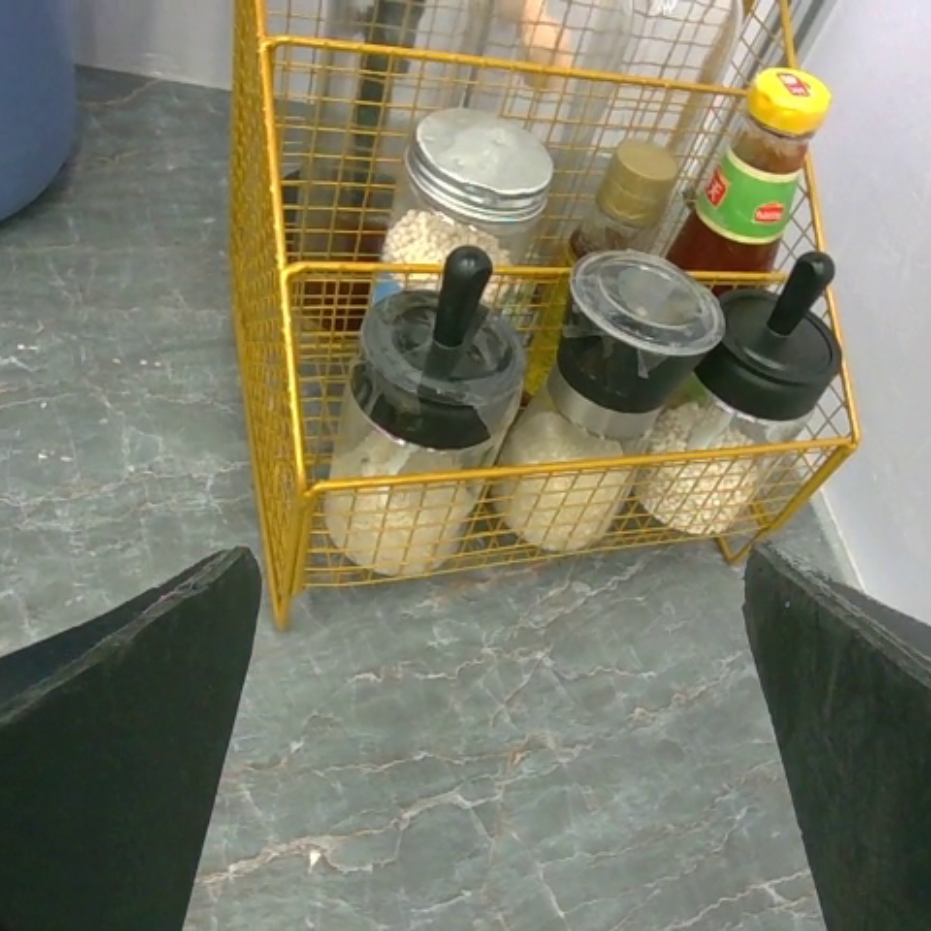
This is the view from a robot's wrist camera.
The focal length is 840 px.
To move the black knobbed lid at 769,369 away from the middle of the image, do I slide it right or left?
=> Right
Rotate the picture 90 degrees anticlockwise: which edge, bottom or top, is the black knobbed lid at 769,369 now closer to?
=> Top
